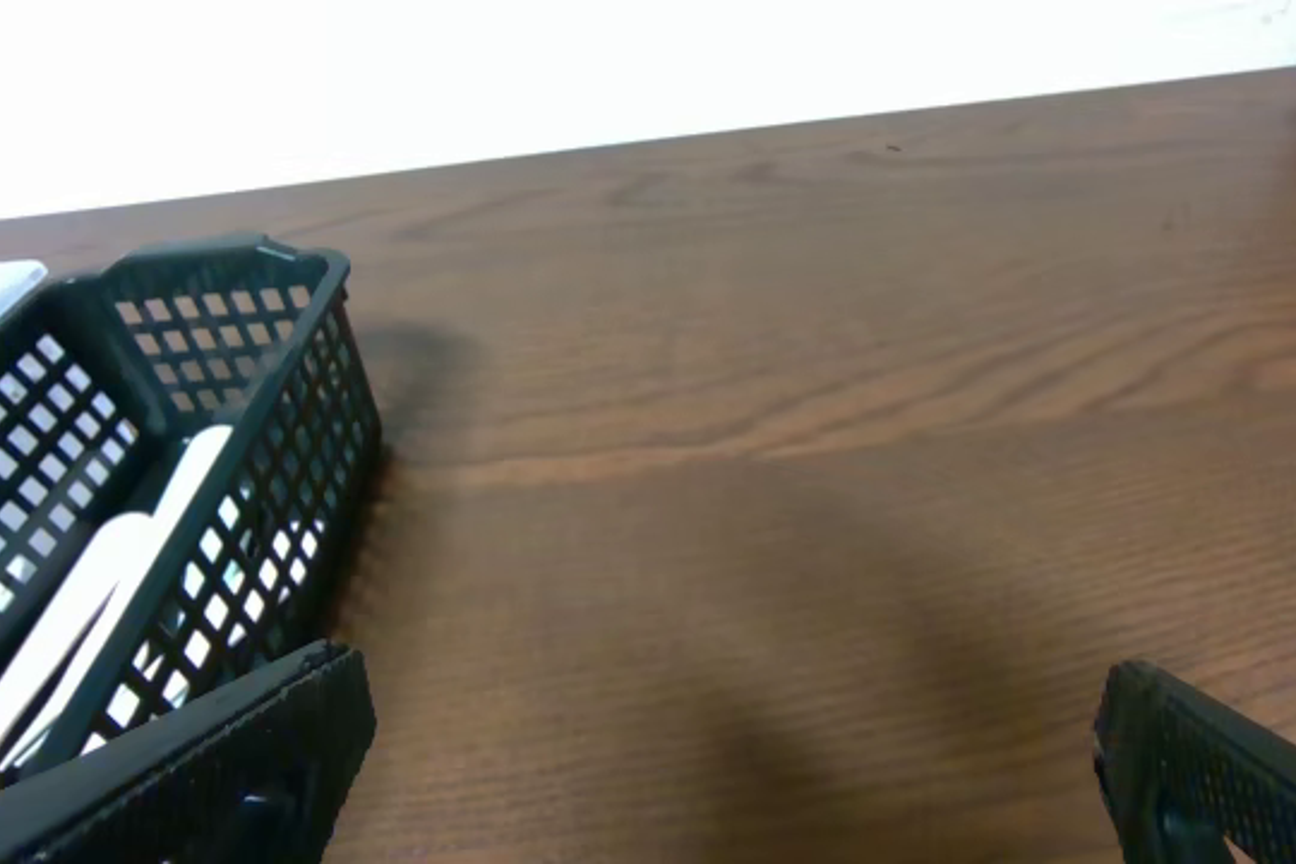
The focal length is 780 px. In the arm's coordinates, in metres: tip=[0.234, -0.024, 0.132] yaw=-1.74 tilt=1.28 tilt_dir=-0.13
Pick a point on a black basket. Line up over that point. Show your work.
Black basket: at (176, 344)
Spot straight below the gripper: below the image
Gap right in the image ~ -0.251 m
Gap up in the image ~ 0.224 m
Image right, in the arm's axes = (cos(yaw), sin(yaw)) = (cos(-1.74), sin(-1.74)) = (-0.168, -0.986)
Image up, in the arm's axes = (-sin(yaw), cos(yaw)) = (0.986, -0.168)
Move = gap right * image right + gap up * image up = -0.251 * (-0.168, -0.986) + 0.224 * (0.986, -0.168) = (0.263, 0.210) m
Target = tip + move = (0.234, -0.024) + (0.263, 0.210) = (0.497, 0.186) m
Distance to move = sqrt(0.263**2 + 0.210**2) = 0.337 m
Lined up already (within 0.02 m)? 0.337 >= 0.02, so no
